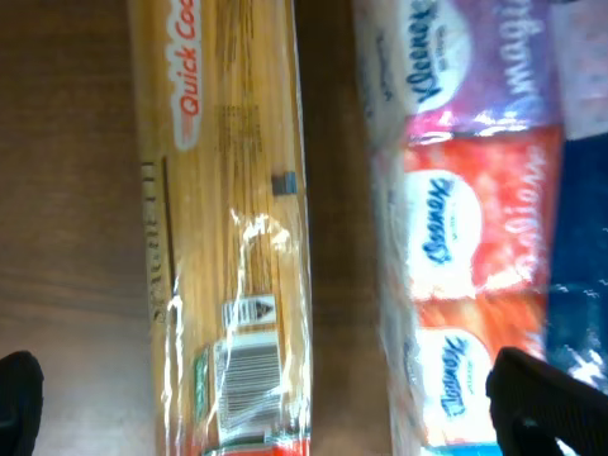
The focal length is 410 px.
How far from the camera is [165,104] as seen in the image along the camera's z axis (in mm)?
124

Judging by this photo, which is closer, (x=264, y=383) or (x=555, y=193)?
(x=555, y=193)

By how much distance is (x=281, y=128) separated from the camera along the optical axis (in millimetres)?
155

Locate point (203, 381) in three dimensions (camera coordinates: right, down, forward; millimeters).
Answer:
(-38, 58, 154)

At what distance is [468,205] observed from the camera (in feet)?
0.45

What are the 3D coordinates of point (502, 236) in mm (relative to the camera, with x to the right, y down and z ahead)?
(65, 3, 138)

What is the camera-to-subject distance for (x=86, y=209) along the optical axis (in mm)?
194

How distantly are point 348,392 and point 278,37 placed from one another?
0.16 m

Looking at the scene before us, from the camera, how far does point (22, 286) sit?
19.9cm

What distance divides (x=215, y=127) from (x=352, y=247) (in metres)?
0.09

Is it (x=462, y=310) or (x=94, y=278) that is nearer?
(x=462, y=310)

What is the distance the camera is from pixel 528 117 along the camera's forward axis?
13.3 cm

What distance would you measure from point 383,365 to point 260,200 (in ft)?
0.35

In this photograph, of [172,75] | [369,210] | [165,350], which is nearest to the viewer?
[172,75]

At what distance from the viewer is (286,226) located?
0.16 m

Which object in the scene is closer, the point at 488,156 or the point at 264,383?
the point at 488,156

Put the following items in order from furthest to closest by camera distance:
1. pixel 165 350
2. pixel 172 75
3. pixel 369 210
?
pixel 369 210, pixel 165 350, pixel 172 75

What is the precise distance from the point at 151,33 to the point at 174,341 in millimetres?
103

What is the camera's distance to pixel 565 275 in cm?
14.0

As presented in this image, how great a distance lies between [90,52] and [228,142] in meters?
0.10

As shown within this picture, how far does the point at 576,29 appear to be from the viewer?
0.422 ft

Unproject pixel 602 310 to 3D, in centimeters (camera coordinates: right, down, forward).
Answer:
(9.9, 2.8, 14.1)

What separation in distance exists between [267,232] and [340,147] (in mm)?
59
